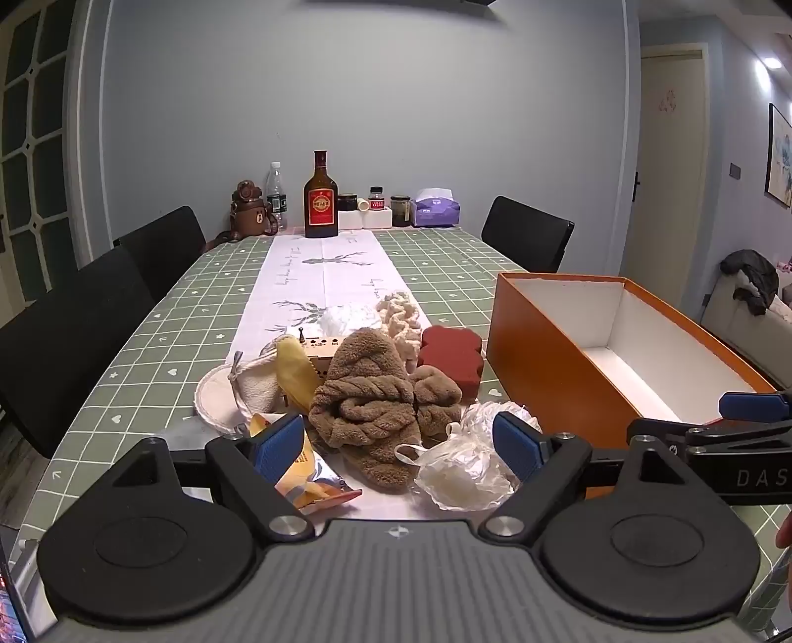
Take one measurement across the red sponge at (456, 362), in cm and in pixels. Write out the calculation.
Physical size ≈ 7.4 cm
Opposite edges: (418, 355), (482, 367)
Size in the image = √((482 - 418)² + (367 - 355)²) = 65 px
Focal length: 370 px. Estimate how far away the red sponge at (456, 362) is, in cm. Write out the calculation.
Depth = focal length · physical size / size in the image = 370 · 7.4 / 65 = 42.1 cm
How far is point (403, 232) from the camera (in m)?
1.098
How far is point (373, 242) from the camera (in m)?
0.989
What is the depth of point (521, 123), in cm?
114.7
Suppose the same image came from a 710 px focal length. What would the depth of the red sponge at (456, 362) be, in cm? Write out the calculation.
Depth = focal length · physical size / size in the image = 710 · 7.4 / 65 = 80.8 cm
